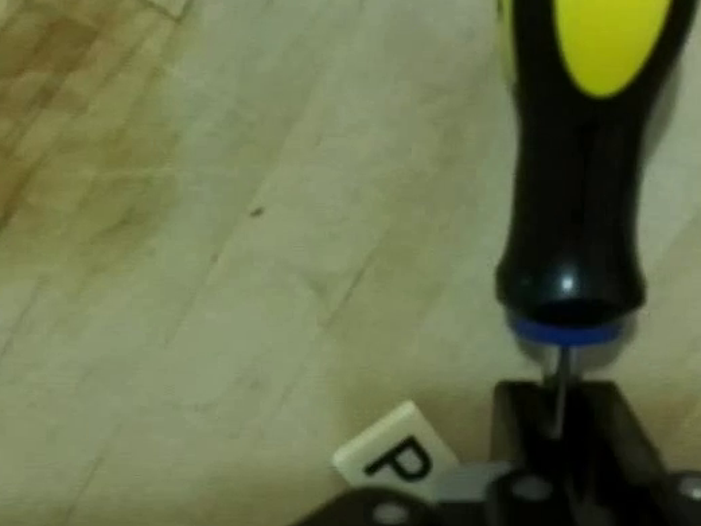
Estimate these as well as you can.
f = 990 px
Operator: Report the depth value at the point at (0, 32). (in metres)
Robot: Approximately 0.157 metres.
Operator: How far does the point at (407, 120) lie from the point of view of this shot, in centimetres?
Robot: Close to 16.7 centimetres.
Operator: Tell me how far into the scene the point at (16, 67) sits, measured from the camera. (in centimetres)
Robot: 15.9 centimetres or so.
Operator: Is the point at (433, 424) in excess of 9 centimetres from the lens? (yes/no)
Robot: Yes
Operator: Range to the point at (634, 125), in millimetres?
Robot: It's about 149 millimetres away.
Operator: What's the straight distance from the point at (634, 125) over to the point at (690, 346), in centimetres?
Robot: Straight line: 5.4 centimetres.
